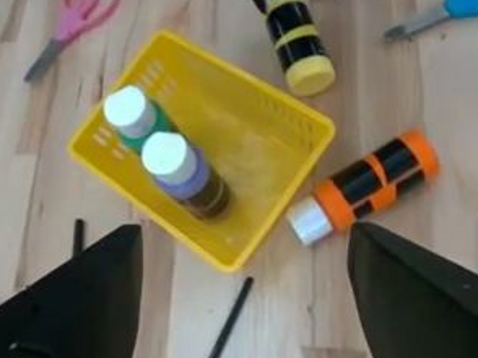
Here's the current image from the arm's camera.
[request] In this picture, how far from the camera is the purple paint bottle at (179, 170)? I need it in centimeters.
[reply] I'd estimate 29.3cm.
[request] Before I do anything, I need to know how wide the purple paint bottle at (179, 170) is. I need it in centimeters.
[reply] I'd say 2.9cm.
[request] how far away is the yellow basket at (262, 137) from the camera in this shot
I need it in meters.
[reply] That's 0.391m.
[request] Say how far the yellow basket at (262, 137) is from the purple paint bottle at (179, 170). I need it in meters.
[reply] Roughly 0.115m.
